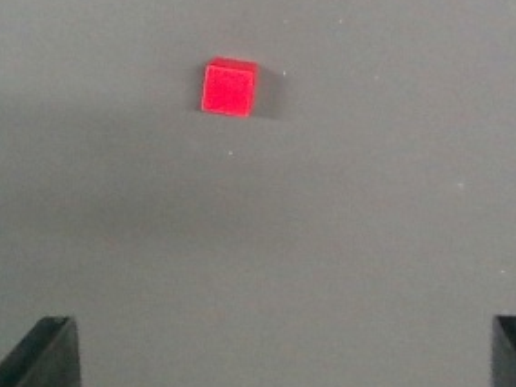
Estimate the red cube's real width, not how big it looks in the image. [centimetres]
4.0
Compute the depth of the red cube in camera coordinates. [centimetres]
55.0
